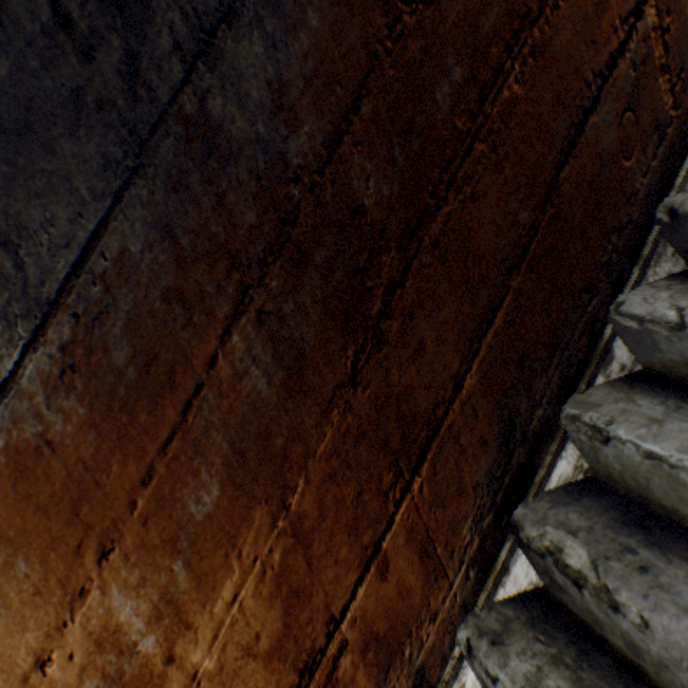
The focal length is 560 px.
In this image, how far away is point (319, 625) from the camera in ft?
4.24

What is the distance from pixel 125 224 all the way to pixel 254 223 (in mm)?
214

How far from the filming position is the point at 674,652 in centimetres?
101

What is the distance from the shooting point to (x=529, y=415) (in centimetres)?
141

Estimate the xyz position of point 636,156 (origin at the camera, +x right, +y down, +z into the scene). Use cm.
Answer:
(78, -50, 137)

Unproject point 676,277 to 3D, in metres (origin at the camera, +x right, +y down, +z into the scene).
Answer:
(0.90, -0.18, 1.40)

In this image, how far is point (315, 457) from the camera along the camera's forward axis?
120cm

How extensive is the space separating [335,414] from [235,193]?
1.59 feet

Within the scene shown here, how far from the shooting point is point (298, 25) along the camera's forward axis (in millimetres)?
1002

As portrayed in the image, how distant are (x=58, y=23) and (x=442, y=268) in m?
0.80

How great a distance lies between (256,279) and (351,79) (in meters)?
0.43

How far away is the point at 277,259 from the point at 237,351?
19 centimetres

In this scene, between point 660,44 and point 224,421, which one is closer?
point 224,421

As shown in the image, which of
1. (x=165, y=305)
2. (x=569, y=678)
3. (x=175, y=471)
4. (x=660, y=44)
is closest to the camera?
(x=165, y=305)

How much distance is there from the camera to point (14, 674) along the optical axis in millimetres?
1077

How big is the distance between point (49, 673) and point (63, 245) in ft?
2.44

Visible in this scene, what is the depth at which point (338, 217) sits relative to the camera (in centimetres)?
111

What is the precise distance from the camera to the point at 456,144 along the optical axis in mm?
1170

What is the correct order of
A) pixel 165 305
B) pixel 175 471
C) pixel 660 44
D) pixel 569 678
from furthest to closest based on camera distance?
pixel 660 44
pixel 569 678
pixel 175 471
pixel 165 305

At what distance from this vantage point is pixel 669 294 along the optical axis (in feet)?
4.38

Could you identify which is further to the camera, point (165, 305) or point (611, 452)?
point (611, 452)

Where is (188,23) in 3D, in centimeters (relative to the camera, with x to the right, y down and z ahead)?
(-26, -54, 94)

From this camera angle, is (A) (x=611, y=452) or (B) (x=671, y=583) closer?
(B) (x=671, y=583)
